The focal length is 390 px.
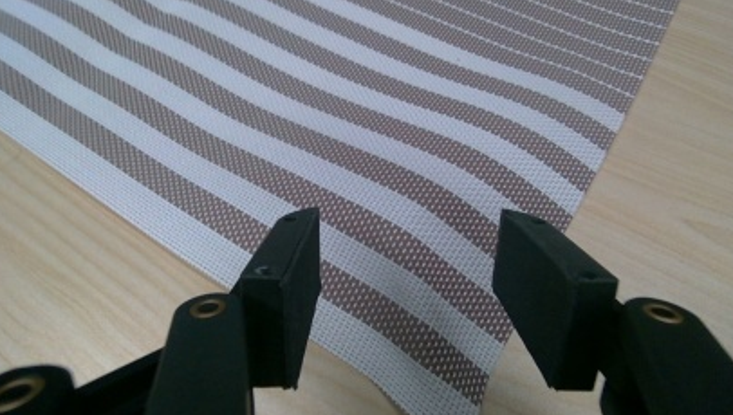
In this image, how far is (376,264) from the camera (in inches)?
5.84

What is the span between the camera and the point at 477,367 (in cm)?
13.2

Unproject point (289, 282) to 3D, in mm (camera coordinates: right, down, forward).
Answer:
(-14, 14, 71)

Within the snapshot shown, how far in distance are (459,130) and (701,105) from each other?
11.4 centimetres

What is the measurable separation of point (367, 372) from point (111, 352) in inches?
3.55

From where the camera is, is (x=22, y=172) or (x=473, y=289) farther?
(x=22, y=172)

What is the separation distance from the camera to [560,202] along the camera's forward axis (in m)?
0.158

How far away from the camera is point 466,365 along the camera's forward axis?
0.133 meters

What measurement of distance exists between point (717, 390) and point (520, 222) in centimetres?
4.5

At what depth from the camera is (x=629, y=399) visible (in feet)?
0.205

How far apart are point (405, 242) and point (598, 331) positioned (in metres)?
0.087

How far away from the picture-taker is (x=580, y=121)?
0.574ft

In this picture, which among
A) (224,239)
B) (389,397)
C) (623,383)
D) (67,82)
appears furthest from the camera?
(67,82)

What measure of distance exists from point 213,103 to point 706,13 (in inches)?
10.10

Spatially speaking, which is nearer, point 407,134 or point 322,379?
point 322,379

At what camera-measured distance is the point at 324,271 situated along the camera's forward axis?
0.148 m

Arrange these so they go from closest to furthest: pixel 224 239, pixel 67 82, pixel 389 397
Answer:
pixel 389 397 < pixel 224 239 < pixel 67 82

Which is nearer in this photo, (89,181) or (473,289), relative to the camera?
(473,289)

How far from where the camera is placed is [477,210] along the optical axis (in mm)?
157

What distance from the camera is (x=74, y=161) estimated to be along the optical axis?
0.561 feet

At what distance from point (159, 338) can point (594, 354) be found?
0.135 metres

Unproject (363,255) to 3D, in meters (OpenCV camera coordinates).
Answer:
(-0.001, 0.018, 0.150)

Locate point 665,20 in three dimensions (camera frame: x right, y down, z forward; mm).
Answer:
(156, -98, 202)
